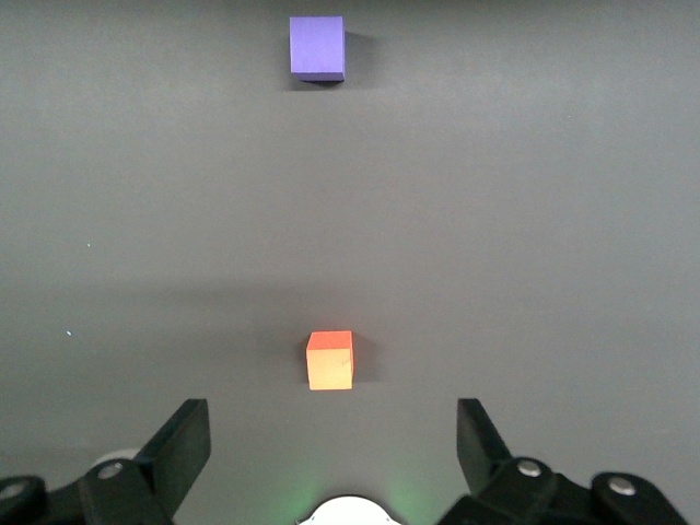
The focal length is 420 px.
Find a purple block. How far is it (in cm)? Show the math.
Position in the image: (317, 37)
Edges: (290, 49), (343, 49)
Size in the image = 343 - 290 = 53 px
True size ~ 6.2 cm
Depth = focal length * true size / size in the image = 420 * 6.2 / 53 = 49.1 cm
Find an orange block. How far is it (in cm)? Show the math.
Position in the image: (329, 350)
Edges: (329, 331), (329, 388)
Size in the image = 388 - 331 = 57 px
True size ~ 8.0 cm
Depth = focal length * true size / size in the image = 420 * 8.0 / 57 = 58.9 cm
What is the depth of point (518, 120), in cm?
55.0
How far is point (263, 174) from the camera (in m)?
0.578
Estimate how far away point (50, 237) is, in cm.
61.0
